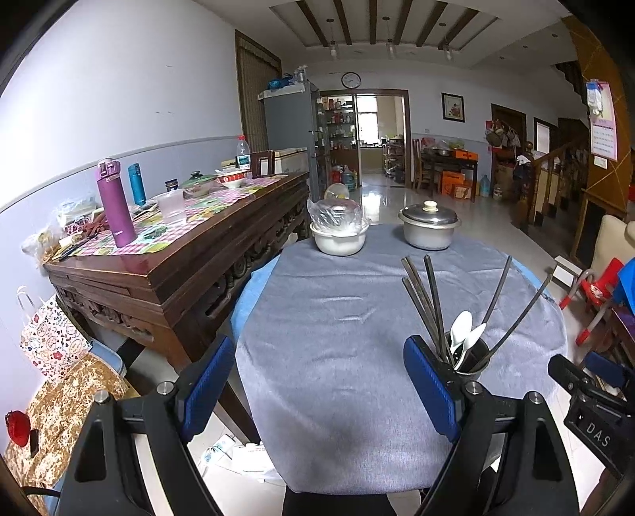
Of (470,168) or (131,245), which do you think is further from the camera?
(470,168)

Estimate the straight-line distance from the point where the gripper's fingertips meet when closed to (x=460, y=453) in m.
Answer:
0.10

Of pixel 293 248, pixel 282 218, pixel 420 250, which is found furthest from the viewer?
pixel 282 218

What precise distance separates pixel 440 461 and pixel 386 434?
3.63 inches

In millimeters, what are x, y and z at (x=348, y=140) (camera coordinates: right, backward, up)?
(631, -4406, 2680)

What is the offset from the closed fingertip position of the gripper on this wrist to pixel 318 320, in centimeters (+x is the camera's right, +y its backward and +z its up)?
(0.3, -37.4, -6.6)

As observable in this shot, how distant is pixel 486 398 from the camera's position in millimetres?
68

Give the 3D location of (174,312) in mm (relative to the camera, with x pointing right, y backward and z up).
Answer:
(-253, -377, -71)

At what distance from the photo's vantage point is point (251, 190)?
77.2 centimetres

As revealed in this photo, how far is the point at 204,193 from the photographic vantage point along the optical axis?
2.795 feet

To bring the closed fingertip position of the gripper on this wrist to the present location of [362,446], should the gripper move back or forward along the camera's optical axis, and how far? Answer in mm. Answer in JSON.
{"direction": "forward", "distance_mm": 136}

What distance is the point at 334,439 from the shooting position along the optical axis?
28.2cm

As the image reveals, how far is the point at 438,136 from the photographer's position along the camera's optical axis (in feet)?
12.57

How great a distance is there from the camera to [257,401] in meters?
0.37

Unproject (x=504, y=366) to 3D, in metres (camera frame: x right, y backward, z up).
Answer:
(0.346, -0.325, -0.174)

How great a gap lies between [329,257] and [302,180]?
0.51 m

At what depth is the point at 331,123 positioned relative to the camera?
4.25 meters

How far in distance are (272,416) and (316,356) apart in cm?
13.5

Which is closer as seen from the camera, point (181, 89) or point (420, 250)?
point (420, 250)

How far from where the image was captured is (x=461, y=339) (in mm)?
291

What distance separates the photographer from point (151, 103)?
1.05 metres

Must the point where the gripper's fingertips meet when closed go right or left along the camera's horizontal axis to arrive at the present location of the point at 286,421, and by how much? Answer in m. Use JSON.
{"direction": "left", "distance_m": 0.047}

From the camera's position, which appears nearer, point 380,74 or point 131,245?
point 131,245

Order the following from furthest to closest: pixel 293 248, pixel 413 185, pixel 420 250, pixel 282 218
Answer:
pixel 413 185
pixel 282 218
pixel 293 248
pixel 420 250

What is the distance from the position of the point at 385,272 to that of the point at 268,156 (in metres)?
1.23

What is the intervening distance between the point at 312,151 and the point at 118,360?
9.914ft

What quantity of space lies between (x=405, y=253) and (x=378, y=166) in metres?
4.85
